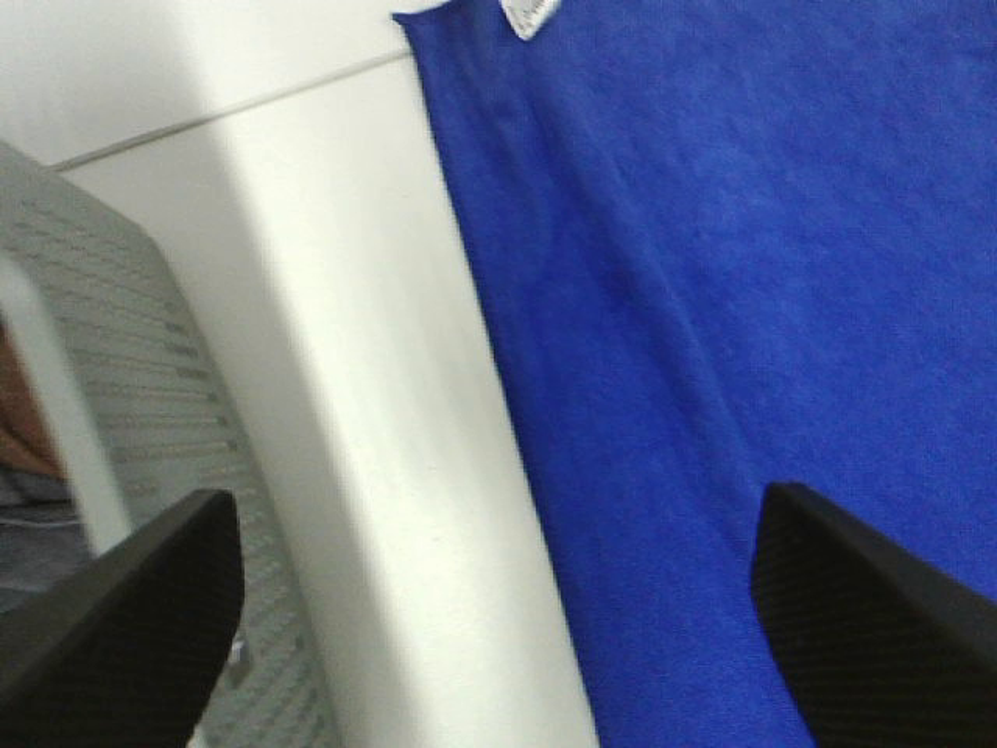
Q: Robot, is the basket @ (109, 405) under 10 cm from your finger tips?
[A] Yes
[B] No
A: [B] No
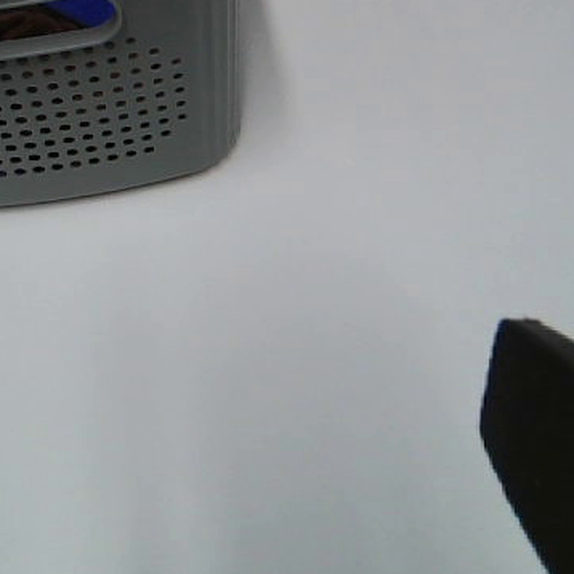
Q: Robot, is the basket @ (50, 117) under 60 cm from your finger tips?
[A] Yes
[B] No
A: [A] Yes
